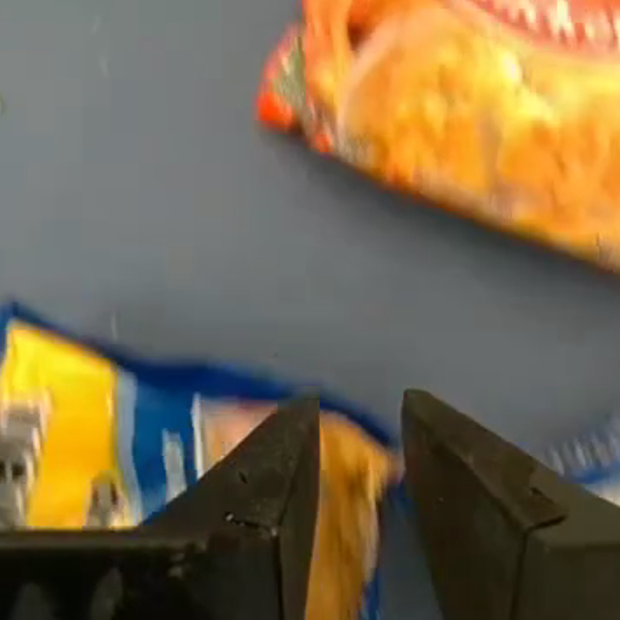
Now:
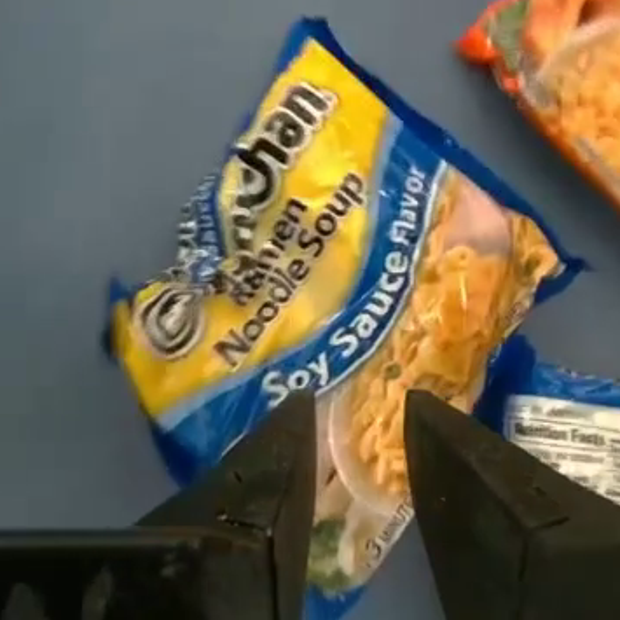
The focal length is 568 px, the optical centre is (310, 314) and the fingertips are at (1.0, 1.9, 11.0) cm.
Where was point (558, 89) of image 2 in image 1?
[370, 128]
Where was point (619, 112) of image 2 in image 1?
[449, 127]
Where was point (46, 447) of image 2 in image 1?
out of view
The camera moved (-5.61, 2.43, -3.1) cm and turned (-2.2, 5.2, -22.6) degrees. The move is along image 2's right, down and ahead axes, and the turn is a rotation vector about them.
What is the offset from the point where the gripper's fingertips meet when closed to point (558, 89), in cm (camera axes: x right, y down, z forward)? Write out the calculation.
Same point in image 1: (370, 128)
Lens distortion: small
With the camera's turn undone = (370, 128) rotated by (2.2, -5.2, 22.6) degrees = (391, 134)
Shift in x = 391 - 558 = -167 px
Pixels from centre = 391 - 310 = 81 px
Depth = (focal length × move right - pixels from centre × move ahead) / shift = (568 × (-5.61) - 81 × (-3.1)) / (-167) = (-3186.48 - (-251.1)) / (-167) = -2935.38 / (-167) = 17.6 cm
Right of the camera = (x - centre x) × depth / focal length = (558 - 310) × 17.6 / 568 = 7.7 cm
Down from the camera = (y - centre y) × depth / focal length = (89 - 314) × 17.6 / 568 = -7.0 cm
Offset = (right, down, depth) - fingertips = (7.7, -7.0, 17.6) - (1.0, 1.9, 11.0) = (6.7, -8.9, 6.6) cm
Would closing now pinch that exact spot? no
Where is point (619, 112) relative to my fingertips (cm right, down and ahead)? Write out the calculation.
Same point in image 1: (449, 127)
Lens distortion: small
With the camera's turn undone = (449, 127) rotated by (2.2, -5.2, 22.6) degrees = (462, 165)
Shift in x = 462 - 619 = -157 px
Pixels from centre = 462 - 310 = 152 px
Depth = (focal length × move right - pixels from centre × move ahead) / shift = (568 × (-5.61) - 152 × (-3.1)) / (-157) = (-3186.48 - (-471.2)) / (-157) = -2715.28 / (-157) = 17.3 cm
Right of the camera = (x - centre x) × depth / focal length = (619 - 310) × 17.3 / 568 = 9.4 cm
Down from the camera = (y - centre y) × depth / focal length = (112 - 314) × 17.3 / 568 = -6.2 cm
Offset = (right, down, depth) - fingertips = (9.4, -6.2, 17.3) - (1.0, 1.9, 11.0) = (8.4, -8.1, 6.3) cm
Would closing now pinch that exact spot? no
